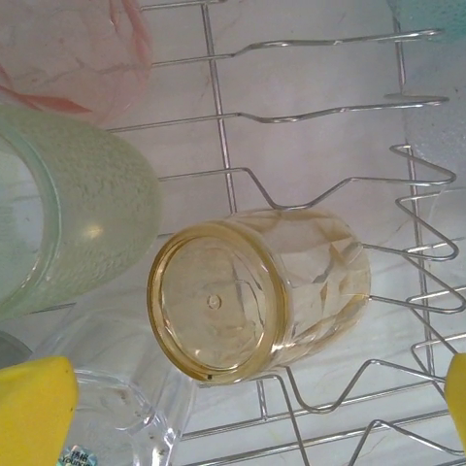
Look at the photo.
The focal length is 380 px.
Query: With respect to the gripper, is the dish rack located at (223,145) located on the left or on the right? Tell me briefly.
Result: My answer: left.
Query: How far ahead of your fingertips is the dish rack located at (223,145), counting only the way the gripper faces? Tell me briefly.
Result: 163 millimeters from the fingertips.
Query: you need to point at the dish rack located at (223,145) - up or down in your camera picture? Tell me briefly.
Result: Up, as the camera sees it.
